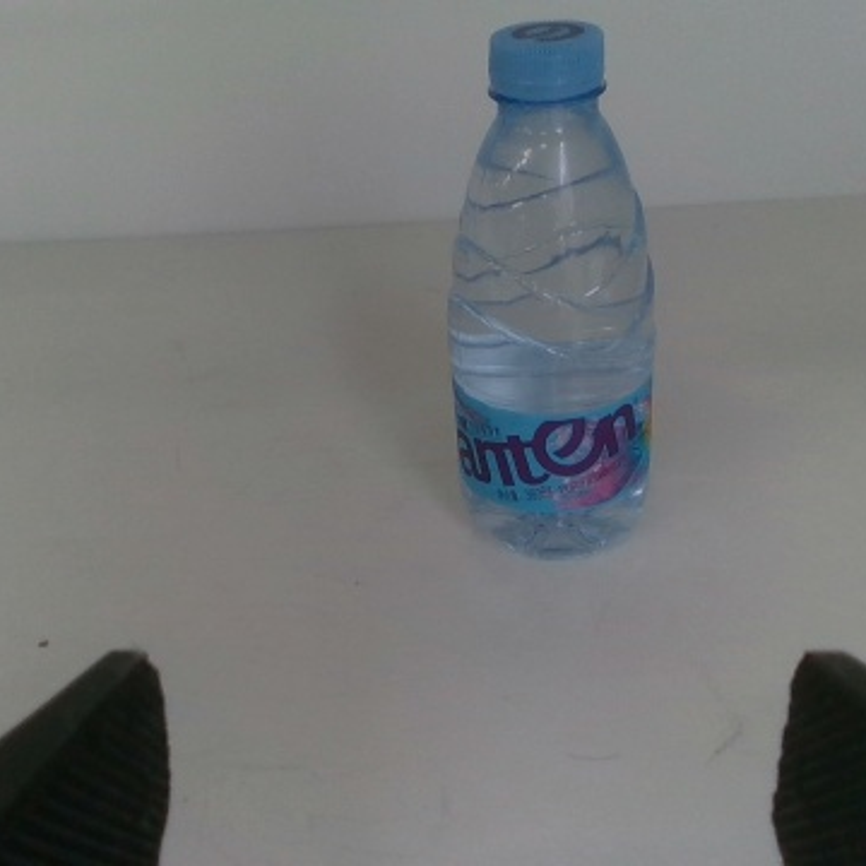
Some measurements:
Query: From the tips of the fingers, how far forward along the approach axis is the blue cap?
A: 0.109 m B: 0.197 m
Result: B
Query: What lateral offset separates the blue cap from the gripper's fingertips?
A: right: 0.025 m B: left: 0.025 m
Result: A
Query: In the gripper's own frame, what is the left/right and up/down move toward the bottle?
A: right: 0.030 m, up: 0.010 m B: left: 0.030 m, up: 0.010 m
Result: A
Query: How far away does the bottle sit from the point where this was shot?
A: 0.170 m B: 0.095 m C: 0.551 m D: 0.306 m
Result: D
